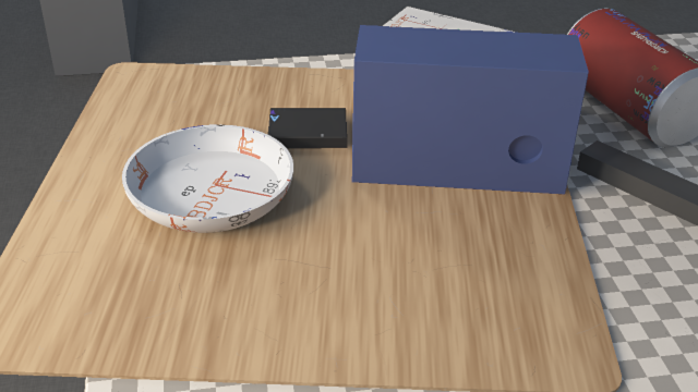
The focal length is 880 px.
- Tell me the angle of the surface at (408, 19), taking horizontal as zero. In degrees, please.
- 0 deg
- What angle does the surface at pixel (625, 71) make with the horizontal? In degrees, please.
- 59 deg
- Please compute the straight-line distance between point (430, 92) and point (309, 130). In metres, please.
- 0.120 m
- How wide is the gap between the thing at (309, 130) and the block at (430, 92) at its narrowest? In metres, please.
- 0.007 m
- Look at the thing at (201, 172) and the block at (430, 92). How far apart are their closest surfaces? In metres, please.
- 0.041 m
